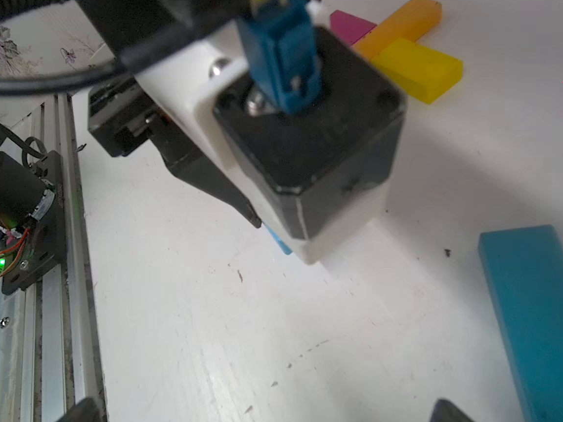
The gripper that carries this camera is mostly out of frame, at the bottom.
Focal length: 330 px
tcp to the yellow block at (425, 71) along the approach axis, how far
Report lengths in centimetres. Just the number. 19.4
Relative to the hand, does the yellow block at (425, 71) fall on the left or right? right
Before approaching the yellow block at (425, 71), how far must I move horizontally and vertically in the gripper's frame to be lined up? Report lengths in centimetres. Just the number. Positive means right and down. (11.8, -7.7)
